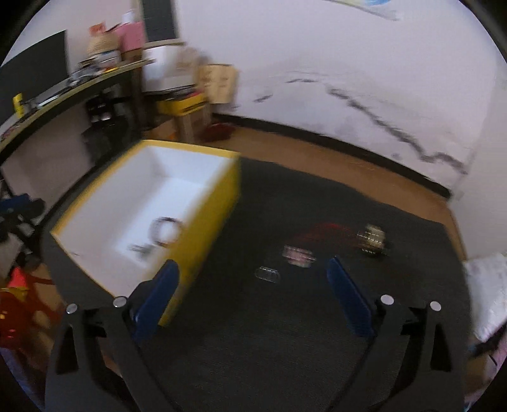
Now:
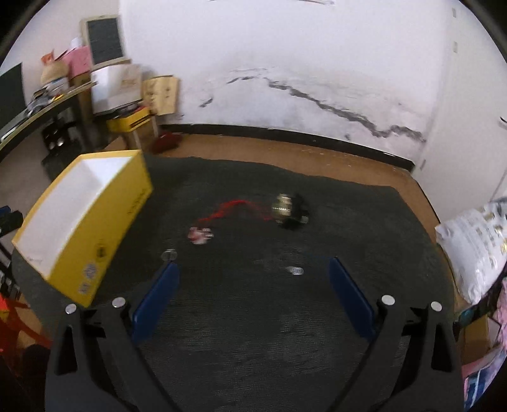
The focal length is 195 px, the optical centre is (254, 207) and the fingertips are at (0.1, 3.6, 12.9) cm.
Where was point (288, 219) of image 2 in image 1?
[378, 251]
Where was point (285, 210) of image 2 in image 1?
[376, 242]
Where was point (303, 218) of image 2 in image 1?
[385, 250]
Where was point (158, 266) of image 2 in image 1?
[263, 286]
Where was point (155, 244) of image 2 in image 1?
[254, 261]
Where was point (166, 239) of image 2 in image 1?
[265, 257]
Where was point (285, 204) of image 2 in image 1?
[376, 236]
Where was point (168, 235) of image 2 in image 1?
[265, 253]
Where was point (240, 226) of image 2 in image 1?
[334, 251]
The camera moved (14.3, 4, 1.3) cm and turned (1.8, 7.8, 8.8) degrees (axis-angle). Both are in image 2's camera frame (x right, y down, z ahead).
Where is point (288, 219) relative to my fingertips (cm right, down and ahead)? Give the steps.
Match in image 1: (378, 251)
Lens distortion: too large to triangulate
Depth ≈ 32.8 cm
Right of the camera = (x - centre x) * depth / focal length = (288 - 254) * 32.8 / 195 = 5.7 cm
Down from the camera = (y - centre y) * depth / focal length = (219 - 207) * 32.8 / 195 = 2.0 cm
Offset = (right, down, depth) - fingertips = (5.7, 2.0, 32.8) - (0.1, 3.6, 12.9) = (5.6, -1.6, 19.9) cm
Between the fingers? no
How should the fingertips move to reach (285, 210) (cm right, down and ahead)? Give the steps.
Match in image 1: (376, 242)
Lens distortion: too large to triangulate
Depth ≈ 33.1 cm
Right of the camera = (x - centre x) * depth / focal length = (285 - 254) * 33.1 / 195 = 5.3 cm
Down from the camera = (y - centre y) * depth / focal length = (210 - 207) * 33.1 / 195 = 0.5 cm
Offset = (right, down, depth) - fingertips = (5.3, 0.5, 33.1) - (0.1, 3.6, 12.9) = (5.2, -3.1, 20.2) cm
Between the fingers? no
